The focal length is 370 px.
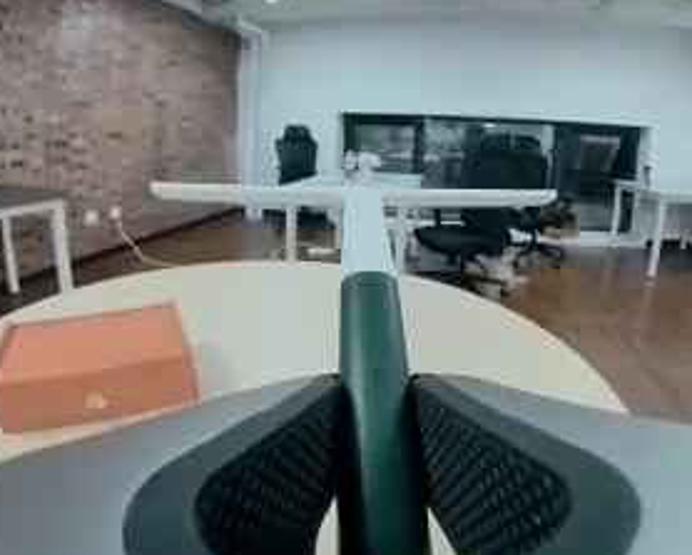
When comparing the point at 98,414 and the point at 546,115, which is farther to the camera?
the point at 546,115

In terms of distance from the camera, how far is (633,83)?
3035 millimetres

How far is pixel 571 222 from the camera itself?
3395mm

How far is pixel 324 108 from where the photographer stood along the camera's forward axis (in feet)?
13.422

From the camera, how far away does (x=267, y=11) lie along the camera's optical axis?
130.78 inches

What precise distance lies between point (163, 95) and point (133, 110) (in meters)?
0.420

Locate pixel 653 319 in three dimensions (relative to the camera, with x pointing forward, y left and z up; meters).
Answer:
(2.123, -2.038, -0.390)

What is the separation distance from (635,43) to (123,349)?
488.8 cm

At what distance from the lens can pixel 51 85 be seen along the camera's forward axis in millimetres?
2124

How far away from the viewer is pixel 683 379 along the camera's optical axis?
1.525 meters

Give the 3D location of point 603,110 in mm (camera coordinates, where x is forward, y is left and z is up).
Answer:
(3256, -2820, 1700)

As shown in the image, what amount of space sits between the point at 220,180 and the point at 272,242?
133.4 centimetres

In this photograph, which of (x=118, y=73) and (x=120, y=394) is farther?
(x=118, y=73)

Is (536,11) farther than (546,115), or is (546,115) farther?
(546,115)

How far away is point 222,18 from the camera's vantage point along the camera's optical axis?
11.269ft

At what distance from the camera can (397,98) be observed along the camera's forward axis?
3.831 metres

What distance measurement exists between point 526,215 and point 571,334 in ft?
4.536

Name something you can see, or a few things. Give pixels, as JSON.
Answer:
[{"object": "dark green handle", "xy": [377, 451]}, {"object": "blade", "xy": [354, 205]}]
